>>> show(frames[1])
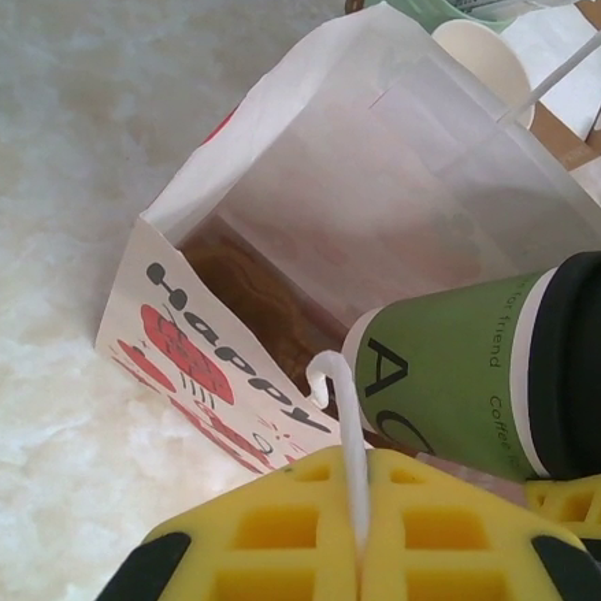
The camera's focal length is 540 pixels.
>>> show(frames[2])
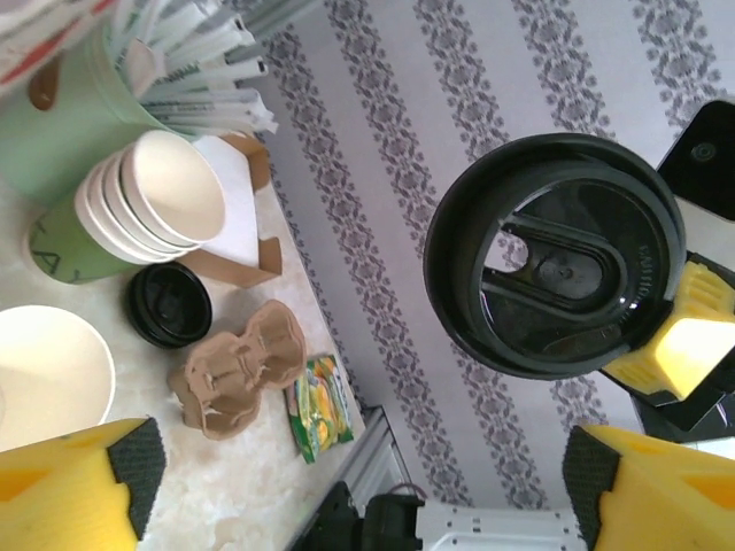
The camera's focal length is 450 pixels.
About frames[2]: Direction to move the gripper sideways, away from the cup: right.
